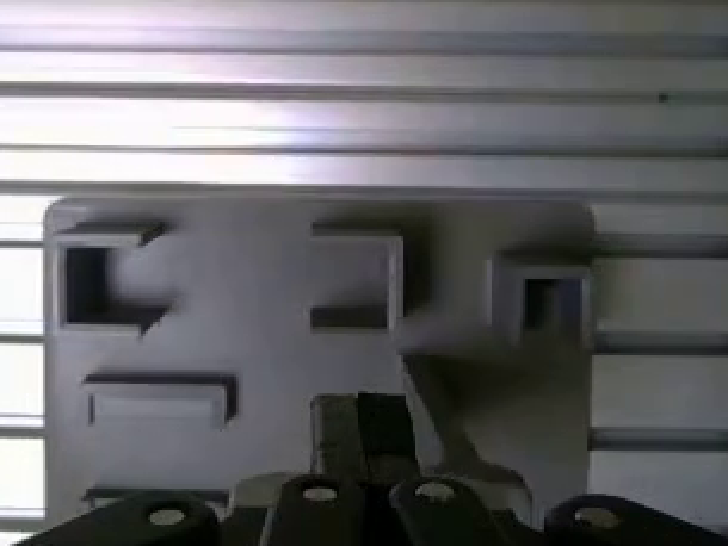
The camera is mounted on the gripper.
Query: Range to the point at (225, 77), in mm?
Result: Estimated at 367 millimeters.
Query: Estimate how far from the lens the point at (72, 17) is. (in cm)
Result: Maybe 36.1 centimeters.
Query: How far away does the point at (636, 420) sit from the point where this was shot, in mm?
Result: About 397 millimeters from the camera.
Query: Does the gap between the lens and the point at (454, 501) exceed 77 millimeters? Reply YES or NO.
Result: YES
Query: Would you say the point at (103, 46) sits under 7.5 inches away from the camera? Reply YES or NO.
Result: NO
